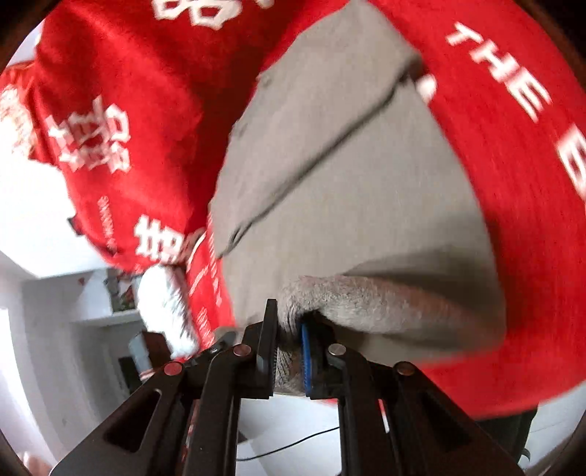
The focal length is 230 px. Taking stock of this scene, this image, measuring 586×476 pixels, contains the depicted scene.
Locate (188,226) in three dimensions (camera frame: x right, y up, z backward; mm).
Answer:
(-345, 77, -728)

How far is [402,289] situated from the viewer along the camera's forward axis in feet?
0.337

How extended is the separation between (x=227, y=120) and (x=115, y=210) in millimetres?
592

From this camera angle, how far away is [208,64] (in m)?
0.268

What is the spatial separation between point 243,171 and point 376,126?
0.250m

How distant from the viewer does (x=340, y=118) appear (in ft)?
0.509

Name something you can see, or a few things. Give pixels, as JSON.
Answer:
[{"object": "red cloth", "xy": [512, 183]}]

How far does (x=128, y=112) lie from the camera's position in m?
0.323

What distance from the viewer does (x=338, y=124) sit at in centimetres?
15.8

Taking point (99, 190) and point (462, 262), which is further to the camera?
point (99, 190)

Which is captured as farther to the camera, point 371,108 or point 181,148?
point 181,148

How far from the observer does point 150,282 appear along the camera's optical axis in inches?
39.77

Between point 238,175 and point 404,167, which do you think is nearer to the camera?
point 404,167

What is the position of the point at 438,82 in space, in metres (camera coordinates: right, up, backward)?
(0.103, 0.114, -0.096)

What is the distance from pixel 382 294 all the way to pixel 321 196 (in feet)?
0.368

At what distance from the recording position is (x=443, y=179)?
10.0 cm

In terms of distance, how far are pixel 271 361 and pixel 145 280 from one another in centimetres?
123.8

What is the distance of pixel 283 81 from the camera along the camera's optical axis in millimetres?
239
